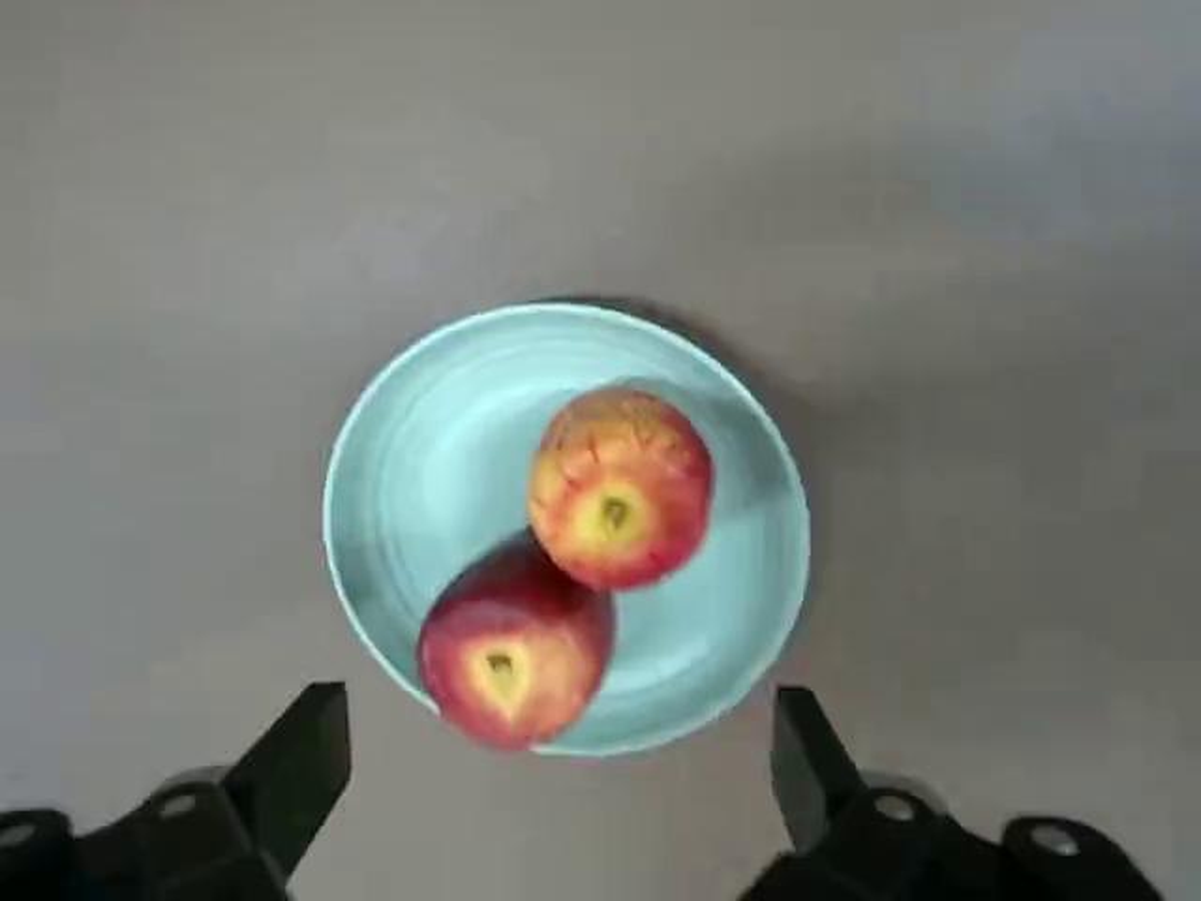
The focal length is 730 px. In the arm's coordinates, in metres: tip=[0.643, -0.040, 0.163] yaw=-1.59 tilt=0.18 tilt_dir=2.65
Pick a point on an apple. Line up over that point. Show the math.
Apple: at (623, 464)
Where the gripper would land: (607, 530)
Error right in the picture ≈ 0.006 m
Error up in the picture ≈ 0.023 m
Picture right, in the arm's axes = (cos(yaw), sin(yaw)) = (cos(-1.59), sin(-1.59)) = (-0.019, -1.000)
Picture up, in the arm's axes = (-sin(yaw), cos(yaw)) = (1.000, -0.019)
Move = error right × picture right + error up × picture up = 0.006 × (-0.019, -1.000) + 0.023 × (1.000, -0.019) = (0.023, -0.006) m
Target = tip + move = (0.643, -0.040) + (0.023, -0.006) = (0.666, -0.046) m
Length of the move = √(0.023² + (-0.006)²) = 0.024 m
Lined up to begin with (within 0.02 m)? 0.024 ≥ 0.02, so no
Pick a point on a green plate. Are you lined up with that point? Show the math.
Green plate: at (436, 445)
Where the gripper would land: (607, 530)
Error right in the picture ≈ -0.078 m
Error up in the picture ≈ 0.012 m
Picture right, in the arm's axes = (cos(yaw), sin(yaw)) = (cos(-1.59), sin(-1.59)) = (-0.019, -1.000)
Picture up, in the arm's axes = (-sin(yaw), cos(yaw)) = (1.000, -0.019)
Move = error right × picture right + error up × picture up = -0.078 × (-0.019, -1.000) + 0.012 × (1.000, -0.019) = (0.013, 0.078) m
Target = tip + move = (0.643, -0.040) + (0.013, 0.078) = (0.656, 0.038) m
Length of the move = √(0.013² + 0.078²) = 0.079 m
Lined up (within 0.02 m)? 0.079 ≥ 0.02, so no
